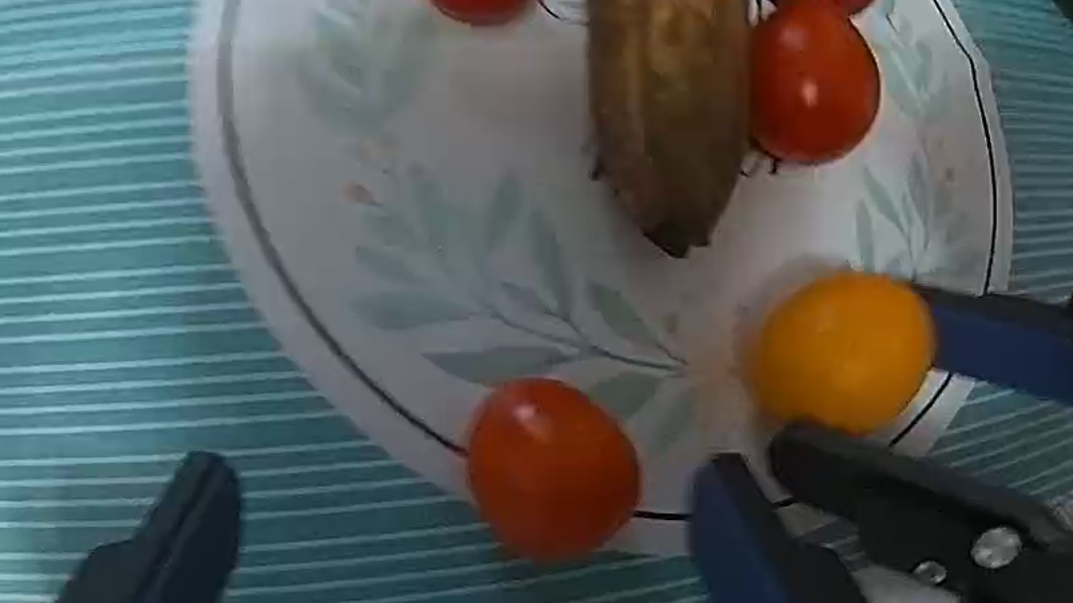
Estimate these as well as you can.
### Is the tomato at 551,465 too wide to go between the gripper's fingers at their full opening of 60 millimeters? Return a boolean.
false

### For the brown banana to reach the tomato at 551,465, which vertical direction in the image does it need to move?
down

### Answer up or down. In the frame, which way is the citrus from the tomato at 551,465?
up

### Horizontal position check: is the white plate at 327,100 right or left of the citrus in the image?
left

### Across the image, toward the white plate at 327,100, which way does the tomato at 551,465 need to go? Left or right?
left

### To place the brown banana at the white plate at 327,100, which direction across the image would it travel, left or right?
left

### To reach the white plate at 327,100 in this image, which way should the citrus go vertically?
up

